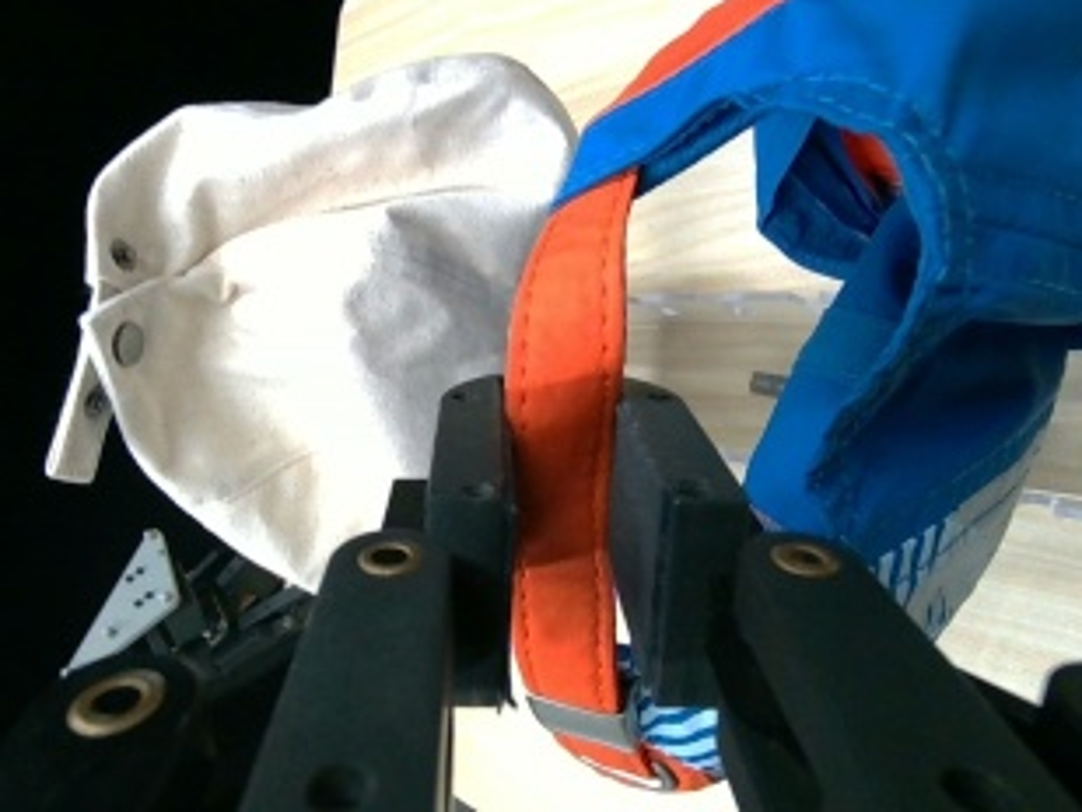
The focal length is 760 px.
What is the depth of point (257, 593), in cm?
47.6
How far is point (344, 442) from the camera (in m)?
0.238
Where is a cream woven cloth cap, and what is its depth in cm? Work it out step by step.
Pixel: (313, 232)
Opposite edges: (217, 532), (358, 85)
Size in pixels = √((358 - 217)² + (532 - 85)²) = 469 px
True size ≈ 14.3 cm
Depth = focal length × true size / size in pixels = 760 × 14.3 / 469 = 23.2 cm
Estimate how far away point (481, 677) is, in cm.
8.2
